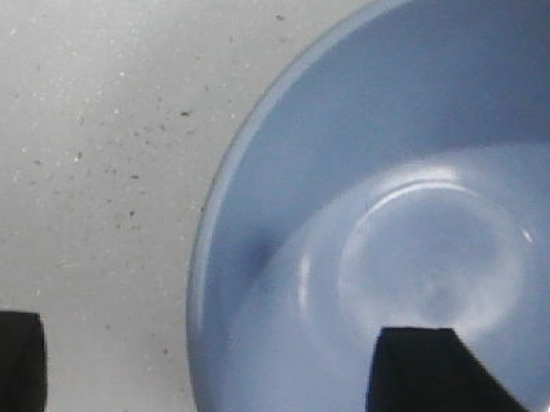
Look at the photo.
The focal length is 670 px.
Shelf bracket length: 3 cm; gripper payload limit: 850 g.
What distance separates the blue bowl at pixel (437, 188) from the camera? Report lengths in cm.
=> 18.9 cm.
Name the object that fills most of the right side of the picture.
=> It is a blue bowl.
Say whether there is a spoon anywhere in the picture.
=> No, there is no spoon in view.
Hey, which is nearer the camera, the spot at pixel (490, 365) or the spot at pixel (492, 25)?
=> The spot at pixel (492, 25).
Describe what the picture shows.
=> An empty blue bowl sits on a pale speckled surface, with two dark gripper fingers visible at the bottom edge.
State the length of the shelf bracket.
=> 3 cm
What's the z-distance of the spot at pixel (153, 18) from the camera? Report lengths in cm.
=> 18.1 cm.
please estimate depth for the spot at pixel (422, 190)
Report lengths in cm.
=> 18.9 cm.
